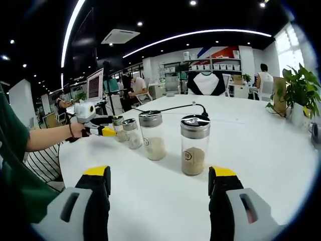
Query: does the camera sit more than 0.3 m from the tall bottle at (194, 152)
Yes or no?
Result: no
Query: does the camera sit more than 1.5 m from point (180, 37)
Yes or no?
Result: yes
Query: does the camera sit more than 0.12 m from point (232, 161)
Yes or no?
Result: yes
